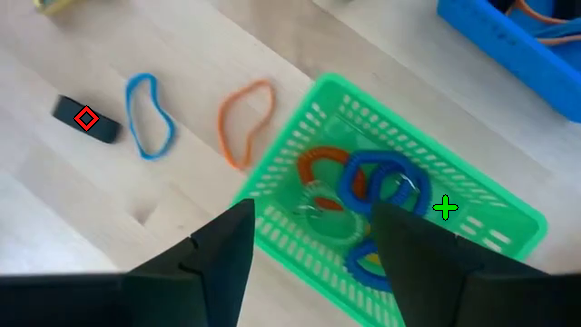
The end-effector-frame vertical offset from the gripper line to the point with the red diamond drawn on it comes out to 0.4 cm up.
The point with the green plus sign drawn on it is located 15.2 cm from the end effector's fingertips.
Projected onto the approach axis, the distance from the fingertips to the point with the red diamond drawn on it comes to 14.7 cm.
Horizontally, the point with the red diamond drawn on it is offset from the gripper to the left.
